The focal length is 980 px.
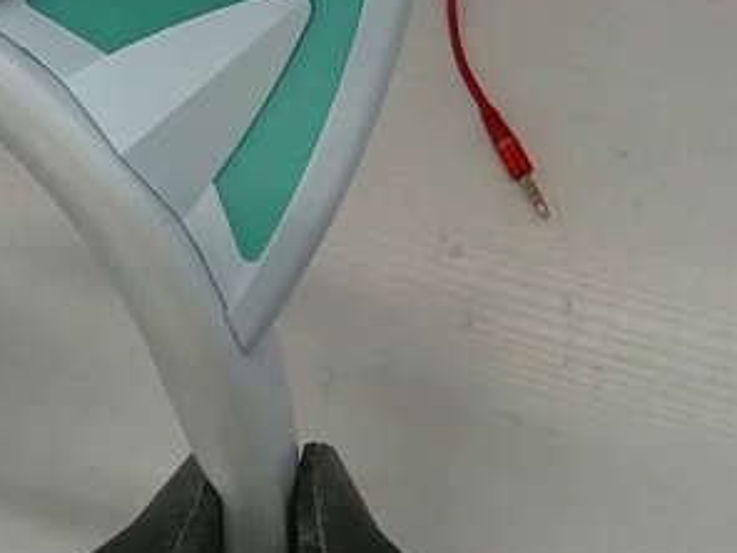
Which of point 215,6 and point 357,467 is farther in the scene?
point 357,467

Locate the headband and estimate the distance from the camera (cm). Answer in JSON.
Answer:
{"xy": [240, 424], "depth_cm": 11.7}

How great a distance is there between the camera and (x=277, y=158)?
0.359 feet

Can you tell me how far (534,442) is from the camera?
0.30 metres

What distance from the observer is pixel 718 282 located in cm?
29.5

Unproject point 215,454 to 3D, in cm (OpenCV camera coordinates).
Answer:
(-1.9, 2.2, 11.7)

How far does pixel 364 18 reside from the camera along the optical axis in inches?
4.18

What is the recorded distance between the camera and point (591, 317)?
0.30 meters

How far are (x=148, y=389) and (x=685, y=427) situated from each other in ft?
0.55

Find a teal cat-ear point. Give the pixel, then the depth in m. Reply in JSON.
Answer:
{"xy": [260, 70], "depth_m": 0.107}

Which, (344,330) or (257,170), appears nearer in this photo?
(257,170)

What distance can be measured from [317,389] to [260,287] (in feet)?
0.65

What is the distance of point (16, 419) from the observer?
320mm

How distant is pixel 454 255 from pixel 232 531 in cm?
19.6

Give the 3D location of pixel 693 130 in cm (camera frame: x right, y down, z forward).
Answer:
(9.7, -4.3, 30.2)

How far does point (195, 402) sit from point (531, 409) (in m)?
0.20

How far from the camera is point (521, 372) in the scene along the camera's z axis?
0.30 m

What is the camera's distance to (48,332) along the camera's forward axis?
0.32m
